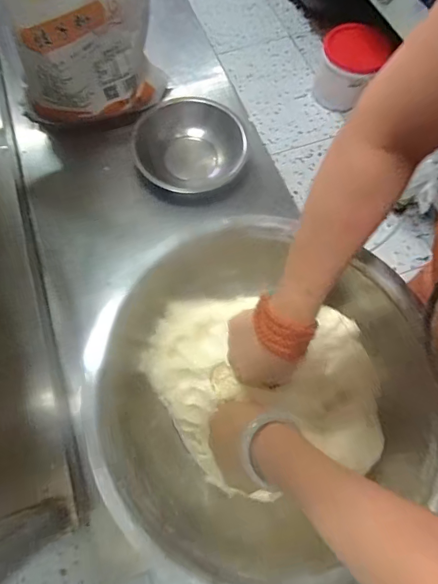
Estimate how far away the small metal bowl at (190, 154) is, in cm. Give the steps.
Opposite edges: (132, 148), (248, 148)
True size ≈ 19.5 cm
Size in the image = 248 - 132 = 116 px
Focal length ≈ 390 px
Distance = focal length * true size / size in the image = 390 * 19.5 / 116 = 65.6 cm
